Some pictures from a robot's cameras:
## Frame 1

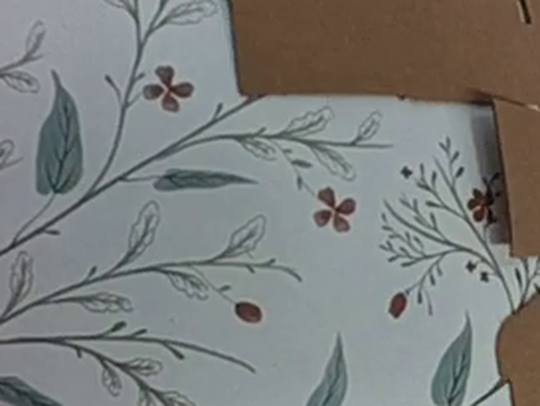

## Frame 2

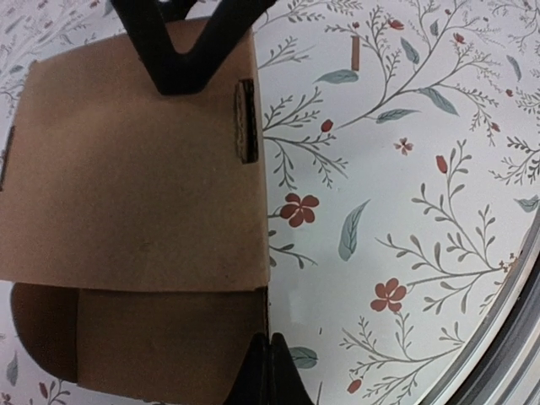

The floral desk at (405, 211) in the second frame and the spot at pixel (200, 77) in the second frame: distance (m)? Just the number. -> 0.117
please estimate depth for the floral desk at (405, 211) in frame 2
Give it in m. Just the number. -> 0.139
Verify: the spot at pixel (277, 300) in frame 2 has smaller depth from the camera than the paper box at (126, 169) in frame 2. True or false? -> False.
